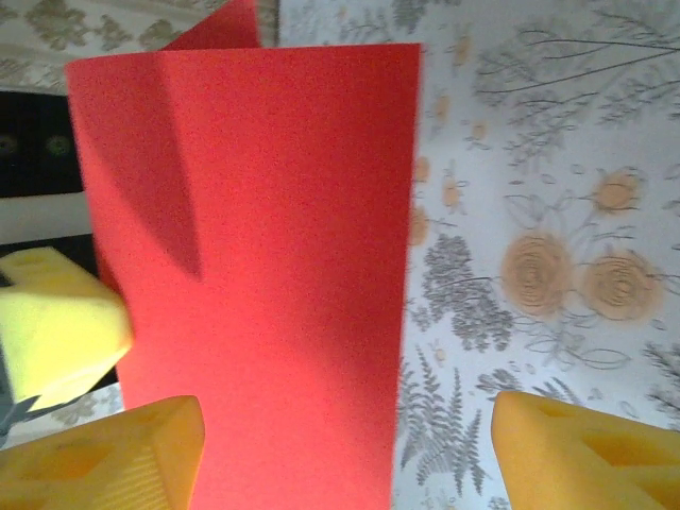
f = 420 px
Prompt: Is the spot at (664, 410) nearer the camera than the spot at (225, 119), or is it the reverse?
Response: The spot at (225, 119)

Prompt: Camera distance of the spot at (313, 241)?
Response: 3.8 in

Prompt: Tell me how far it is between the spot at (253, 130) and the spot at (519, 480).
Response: 3.7 in

